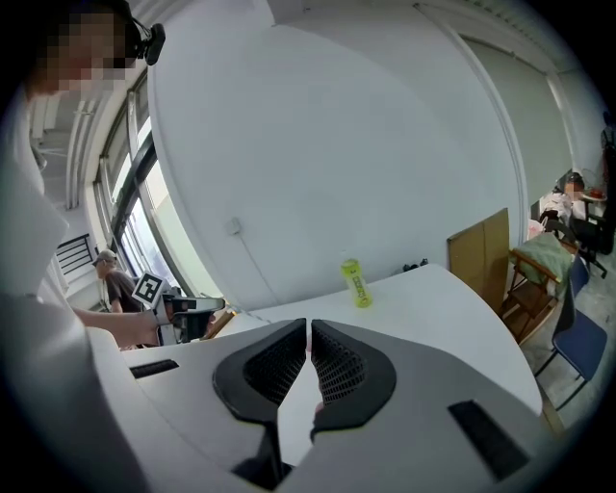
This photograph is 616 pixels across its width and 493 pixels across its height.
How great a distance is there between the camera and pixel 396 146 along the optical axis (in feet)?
1.701

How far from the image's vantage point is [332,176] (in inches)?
23.66

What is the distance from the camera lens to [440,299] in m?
0.332

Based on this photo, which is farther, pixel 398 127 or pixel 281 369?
pixel 398 127

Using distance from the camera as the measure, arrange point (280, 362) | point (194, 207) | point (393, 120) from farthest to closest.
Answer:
point (194, 207)
point (393, 120)
point (280, 362)

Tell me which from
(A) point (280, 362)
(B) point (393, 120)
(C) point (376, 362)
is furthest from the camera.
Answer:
(B) point (393, 120)

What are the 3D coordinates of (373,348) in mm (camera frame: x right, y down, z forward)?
(33, 53, 63)

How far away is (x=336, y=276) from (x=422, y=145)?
77.2cm

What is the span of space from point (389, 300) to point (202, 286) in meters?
1.671

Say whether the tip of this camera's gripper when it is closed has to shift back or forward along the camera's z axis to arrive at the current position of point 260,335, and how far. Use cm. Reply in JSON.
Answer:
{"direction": "back", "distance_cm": 2.9}

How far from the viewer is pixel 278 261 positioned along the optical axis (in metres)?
0.760

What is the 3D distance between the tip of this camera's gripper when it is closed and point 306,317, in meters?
0.516

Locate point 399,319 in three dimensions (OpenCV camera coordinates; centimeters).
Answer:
(26.2, 21.2, 35.8)

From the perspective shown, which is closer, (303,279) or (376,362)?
(376,362)

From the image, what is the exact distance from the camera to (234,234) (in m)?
0.746

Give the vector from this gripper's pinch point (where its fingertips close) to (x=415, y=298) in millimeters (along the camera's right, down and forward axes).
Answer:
(343, 115, 284)

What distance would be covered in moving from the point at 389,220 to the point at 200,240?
3.465 feet

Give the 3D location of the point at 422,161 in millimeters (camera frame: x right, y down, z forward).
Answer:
(517, -392, 516)

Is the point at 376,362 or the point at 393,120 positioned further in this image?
the point at 393,120

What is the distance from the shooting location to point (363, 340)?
7.1 centimetres

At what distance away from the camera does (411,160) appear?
525mm

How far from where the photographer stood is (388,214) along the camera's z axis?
0.615 meters

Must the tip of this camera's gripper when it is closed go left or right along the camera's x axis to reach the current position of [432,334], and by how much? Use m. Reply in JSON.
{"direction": "right", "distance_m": 0.310}

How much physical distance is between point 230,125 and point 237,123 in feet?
0.138

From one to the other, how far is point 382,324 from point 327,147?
70.1cm

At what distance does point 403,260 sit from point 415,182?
38.4 centimetres

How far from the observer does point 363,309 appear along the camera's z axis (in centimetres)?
46.7
